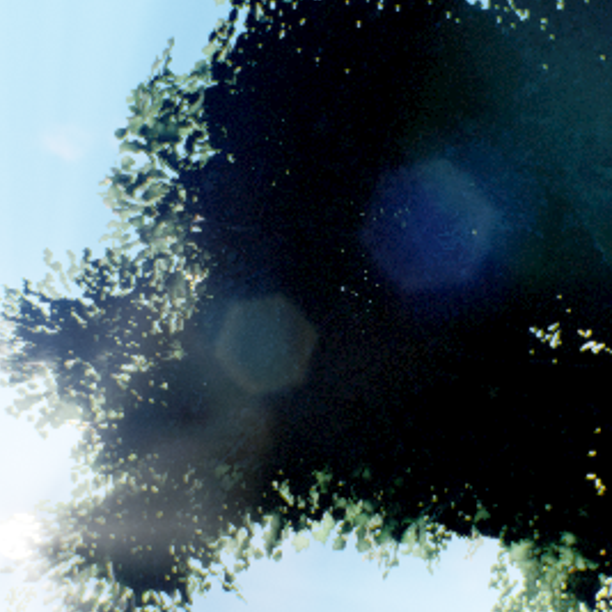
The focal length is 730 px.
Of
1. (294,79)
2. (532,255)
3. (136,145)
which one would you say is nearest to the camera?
(294,79)

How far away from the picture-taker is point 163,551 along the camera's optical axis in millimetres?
17493

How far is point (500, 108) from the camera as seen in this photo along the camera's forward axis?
1498 centimetres

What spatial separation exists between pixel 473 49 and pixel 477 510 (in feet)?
55.9

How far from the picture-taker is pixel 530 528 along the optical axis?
2417 cm

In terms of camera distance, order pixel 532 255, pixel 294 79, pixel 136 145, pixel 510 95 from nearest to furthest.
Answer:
pixel 510 95, pixel 294 79, pixel 136 145, pixel 532 255

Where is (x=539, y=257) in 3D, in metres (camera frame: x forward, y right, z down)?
(23.81, 7.72, -1.62)

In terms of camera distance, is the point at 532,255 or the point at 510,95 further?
the point at 532,255

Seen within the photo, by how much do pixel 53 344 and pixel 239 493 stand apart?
634 centimetres

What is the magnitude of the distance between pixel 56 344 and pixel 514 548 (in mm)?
17618

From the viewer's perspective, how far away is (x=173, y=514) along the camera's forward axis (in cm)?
1777

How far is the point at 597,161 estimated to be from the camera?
20389 millimetres

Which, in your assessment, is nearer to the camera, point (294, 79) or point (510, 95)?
point (510, 95)

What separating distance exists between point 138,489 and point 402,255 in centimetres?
1043

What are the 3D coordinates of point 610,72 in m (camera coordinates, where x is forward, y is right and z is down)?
(14.34, 6.11, -4.69)

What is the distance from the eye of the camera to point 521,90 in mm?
15890

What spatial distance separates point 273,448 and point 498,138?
9.81 meters

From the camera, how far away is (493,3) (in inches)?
709

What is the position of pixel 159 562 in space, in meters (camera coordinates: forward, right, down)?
(16.72, -3.26, 5.74)

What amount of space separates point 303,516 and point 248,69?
43.4 ft

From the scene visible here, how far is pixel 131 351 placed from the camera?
67.0 ft

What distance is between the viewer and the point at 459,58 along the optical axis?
15185 millimetres
